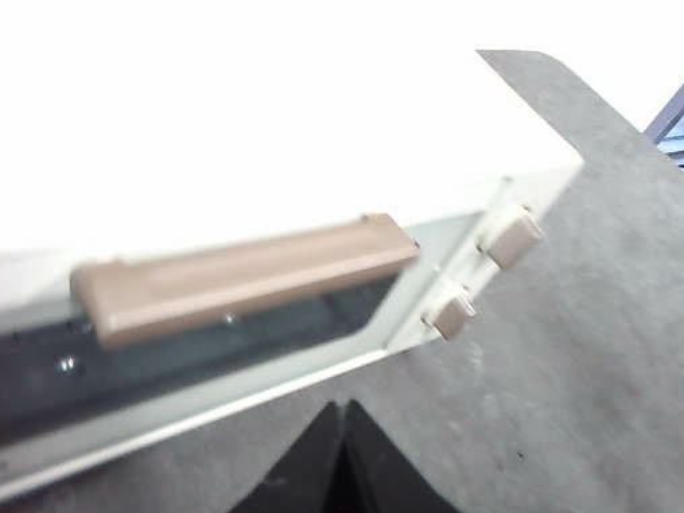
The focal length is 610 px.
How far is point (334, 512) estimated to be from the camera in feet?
0.338

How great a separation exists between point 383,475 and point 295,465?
1.4cm

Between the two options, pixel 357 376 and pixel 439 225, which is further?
pixel 357 376

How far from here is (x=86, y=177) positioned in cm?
20.3

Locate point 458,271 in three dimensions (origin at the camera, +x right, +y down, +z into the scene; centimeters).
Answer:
(7.3, 0.9, 38.3)

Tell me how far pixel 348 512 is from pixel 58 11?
245mm

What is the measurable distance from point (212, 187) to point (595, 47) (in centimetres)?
127.3

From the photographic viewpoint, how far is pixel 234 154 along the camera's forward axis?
0.239 meters

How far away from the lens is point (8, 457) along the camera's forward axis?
0.276m

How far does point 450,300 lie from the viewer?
0.408 m

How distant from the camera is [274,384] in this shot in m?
0.382

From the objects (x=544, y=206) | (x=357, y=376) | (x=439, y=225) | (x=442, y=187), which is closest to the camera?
(x=442, y=187)

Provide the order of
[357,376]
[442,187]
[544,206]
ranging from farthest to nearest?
1. [357,376]
2. [544,206]
3. [442,187]

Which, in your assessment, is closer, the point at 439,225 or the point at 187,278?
the point at 187,278

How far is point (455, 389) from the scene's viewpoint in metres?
0.483

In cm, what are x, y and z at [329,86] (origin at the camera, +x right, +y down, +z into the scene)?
(-0.6, -8.3, 30.1)

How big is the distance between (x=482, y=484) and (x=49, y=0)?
1.280 feet

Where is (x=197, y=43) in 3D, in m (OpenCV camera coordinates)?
(-0.067, -0.098, 0.285)

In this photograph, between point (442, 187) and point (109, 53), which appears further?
point (442, 187)

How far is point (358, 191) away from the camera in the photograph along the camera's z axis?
251 mm

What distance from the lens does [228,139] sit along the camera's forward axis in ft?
0.798

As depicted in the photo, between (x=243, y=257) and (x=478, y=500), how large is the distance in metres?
0.293

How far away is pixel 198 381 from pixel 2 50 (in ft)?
0.581
